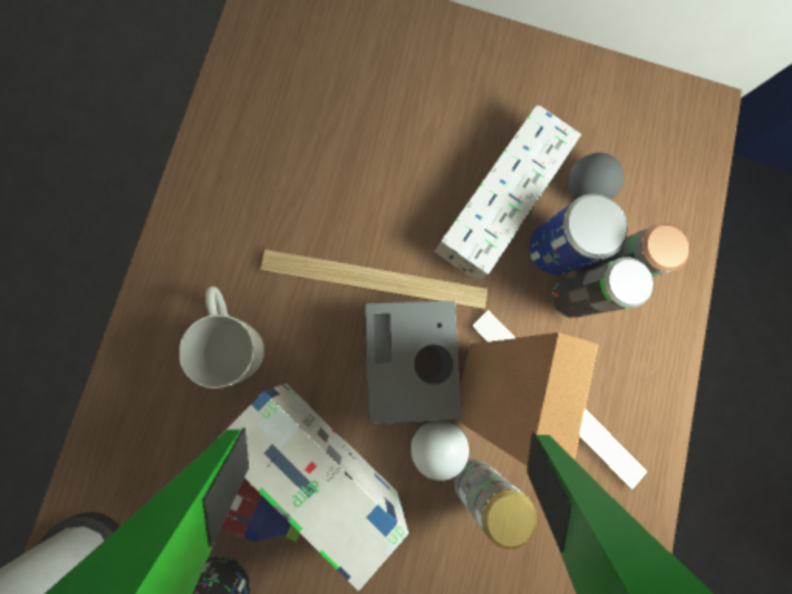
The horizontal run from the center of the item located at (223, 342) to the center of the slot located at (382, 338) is 18.0 cm.
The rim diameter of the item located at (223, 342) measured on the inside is 7.6 cm.
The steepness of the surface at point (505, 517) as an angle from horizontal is 0°.
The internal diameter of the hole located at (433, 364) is 4.5 cm.
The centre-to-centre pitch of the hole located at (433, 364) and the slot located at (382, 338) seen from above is 6.5 cm.
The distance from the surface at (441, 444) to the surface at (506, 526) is 10.4 cm.
